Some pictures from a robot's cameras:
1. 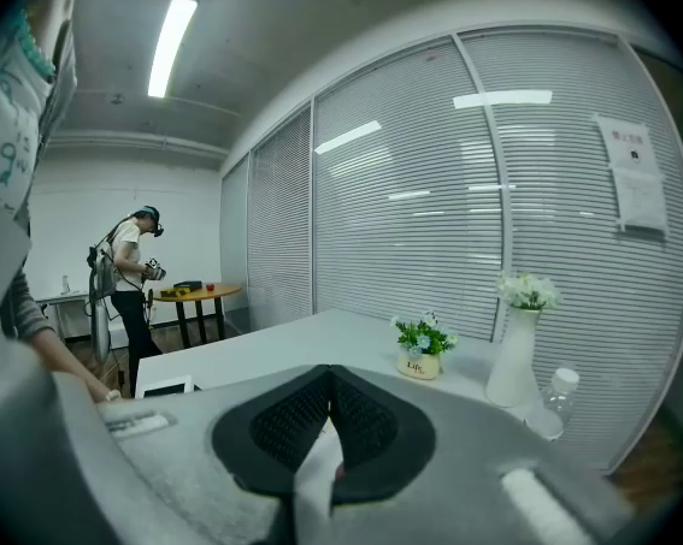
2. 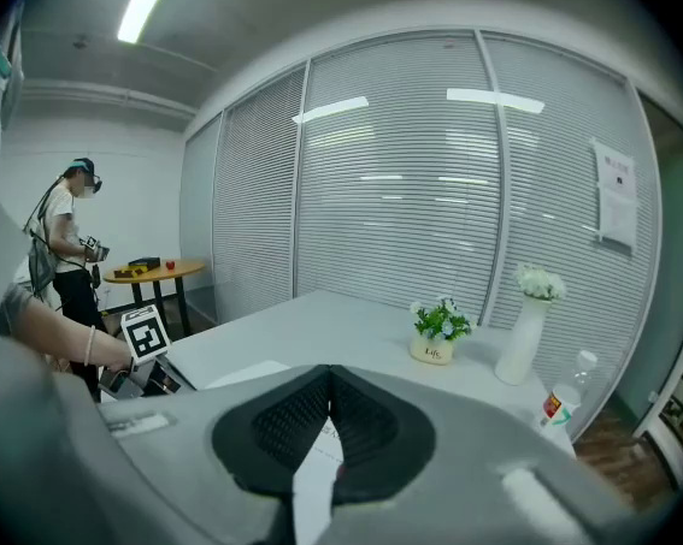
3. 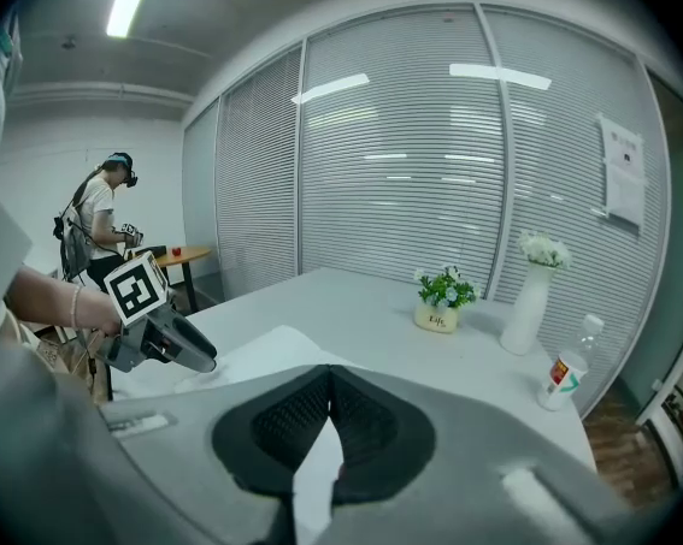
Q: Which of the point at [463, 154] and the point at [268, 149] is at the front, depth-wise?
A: point at [463, 154]
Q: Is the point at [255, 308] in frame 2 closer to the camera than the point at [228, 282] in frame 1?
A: Yep.
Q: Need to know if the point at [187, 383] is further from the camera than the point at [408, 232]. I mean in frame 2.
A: Nope.
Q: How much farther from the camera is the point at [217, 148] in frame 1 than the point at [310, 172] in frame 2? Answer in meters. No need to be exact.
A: 1.2
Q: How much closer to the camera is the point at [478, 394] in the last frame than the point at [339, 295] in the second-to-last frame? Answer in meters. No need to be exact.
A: 0.8
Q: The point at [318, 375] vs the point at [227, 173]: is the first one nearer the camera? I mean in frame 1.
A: Yep.
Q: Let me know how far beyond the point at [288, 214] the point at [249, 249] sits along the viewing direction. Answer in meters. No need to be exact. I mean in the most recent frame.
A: 0.3
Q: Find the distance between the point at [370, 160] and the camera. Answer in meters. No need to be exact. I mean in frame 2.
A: 0.9
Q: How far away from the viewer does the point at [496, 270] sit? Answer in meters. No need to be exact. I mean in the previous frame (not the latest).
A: 0.7
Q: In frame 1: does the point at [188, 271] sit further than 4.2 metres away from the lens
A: Nope.
